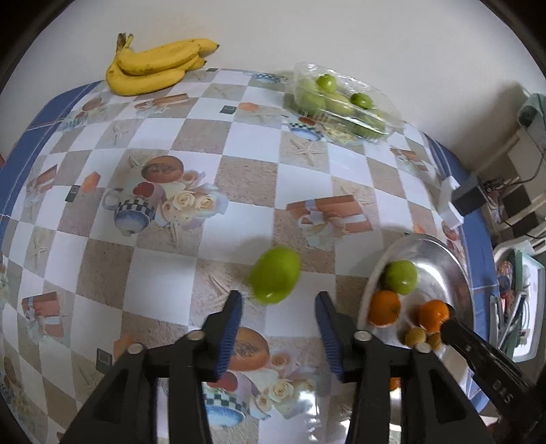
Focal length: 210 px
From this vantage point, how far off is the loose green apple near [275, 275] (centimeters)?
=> Approximately 15.6 cm.
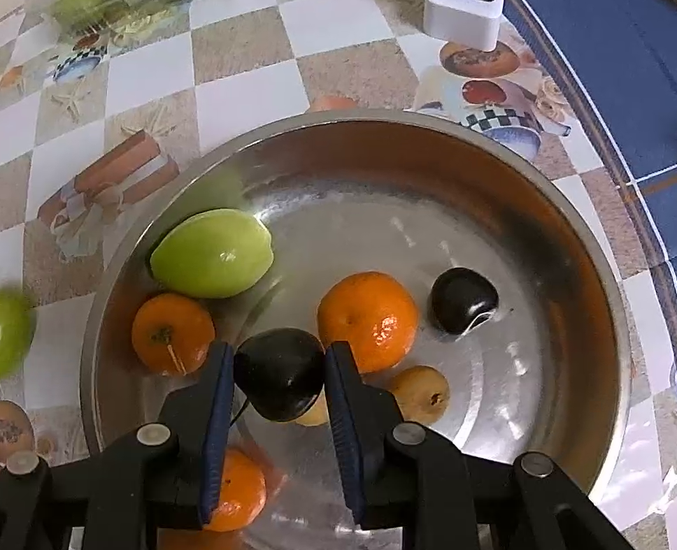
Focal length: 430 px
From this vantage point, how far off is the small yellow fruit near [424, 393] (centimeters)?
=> Approximately 15.8 cm.
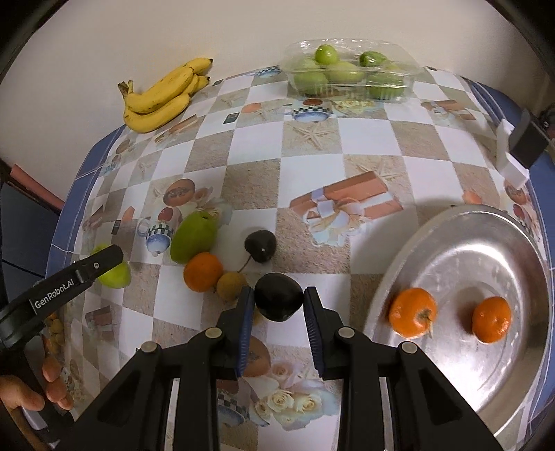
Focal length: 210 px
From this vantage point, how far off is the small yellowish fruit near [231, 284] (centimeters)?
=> Approximately 16.5 cm.
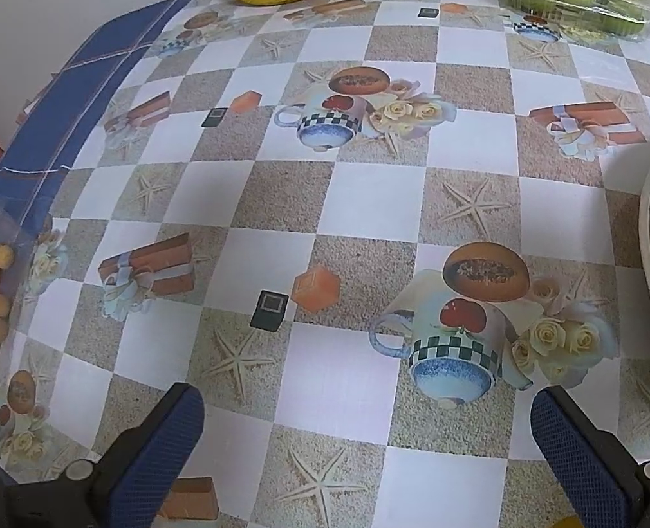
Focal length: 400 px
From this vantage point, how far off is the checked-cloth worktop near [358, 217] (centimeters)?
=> Approximately 25.8 cm.
